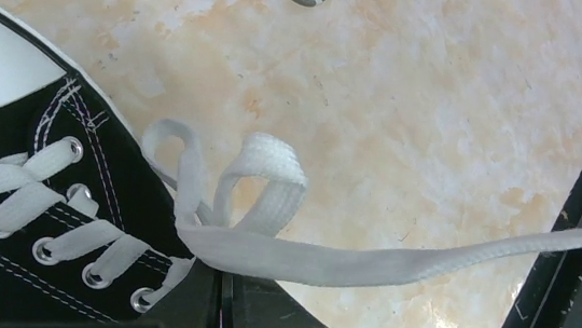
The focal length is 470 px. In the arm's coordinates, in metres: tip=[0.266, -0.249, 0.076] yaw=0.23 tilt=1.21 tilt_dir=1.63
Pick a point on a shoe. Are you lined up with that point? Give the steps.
Shoe: pixel (11, 193)
Spot straight below the gripper: (167, 271)
Offset right in the image ≈ -0.066 m
Offset up in the image ≈ 0.013 m
Image right, in the arm's axes = (cos(yaw), sin(yaw)) = (cos(0.23), sin(0.23)) = (0.974, 0.228)
Image up, in the arm's axes = (-sin(yaw), cos(yaw)) = (-0.228, 0.974)
Move = offset right · image right + offset up · image up = -0.066 · (0.974, 0.228) + 0.013 · (-0.228, 0.974) = (-0.067, -0.002) m
Goal = tip + move = (0.266, -0.249) + (-0.067, -0.002) = (0.199, -0.251) m
Length of the move = √((-0.067)² + (-0.002)²) = 0.067 m
Lined up (within 0.02 m)? 0.067 ≥ 0.02, so no
